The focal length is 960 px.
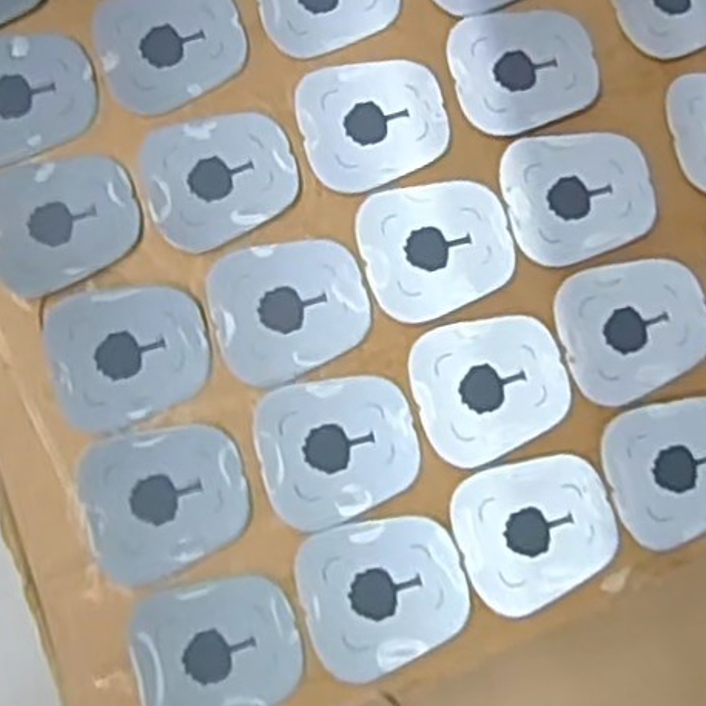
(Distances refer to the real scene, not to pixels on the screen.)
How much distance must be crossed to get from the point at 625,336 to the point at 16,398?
0.154 metres

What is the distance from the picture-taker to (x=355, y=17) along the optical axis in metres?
0.249

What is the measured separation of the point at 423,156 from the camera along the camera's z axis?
0.815ft

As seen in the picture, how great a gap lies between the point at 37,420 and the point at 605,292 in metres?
0.146

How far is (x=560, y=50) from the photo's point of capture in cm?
25.5

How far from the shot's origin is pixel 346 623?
24.0cm

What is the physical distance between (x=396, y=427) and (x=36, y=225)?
0.103 meters

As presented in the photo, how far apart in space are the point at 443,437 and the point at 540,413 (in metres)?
0.025

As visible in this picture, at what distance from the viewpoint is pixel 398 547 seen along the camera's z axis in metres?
0.242

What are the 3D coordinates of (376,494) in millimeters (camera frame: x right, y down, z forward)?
(5, 33, 241)

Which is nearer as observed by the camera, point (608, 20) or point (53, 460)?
point (53, 460)

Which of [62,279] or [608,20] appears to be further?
[608,20]

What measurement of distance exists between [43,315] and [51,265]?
12 millimetres

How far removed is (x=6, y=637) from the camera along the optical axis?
9.40 inches

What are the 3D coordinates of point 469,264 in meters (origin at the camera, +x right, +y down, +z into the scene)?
(0.030, -0.023, 0.248)

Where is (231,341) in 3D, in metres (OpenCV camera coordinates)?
(-0.030, -0.003, 0.239)

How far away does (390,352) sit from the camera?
0.799ft

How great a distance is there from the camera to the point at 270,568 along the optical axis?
23.9cm

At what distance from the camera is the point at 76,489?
235 mm

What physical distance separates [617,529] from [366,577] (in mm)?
63

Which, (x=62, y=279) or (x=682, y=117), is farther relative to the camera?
(x=682, y=117)
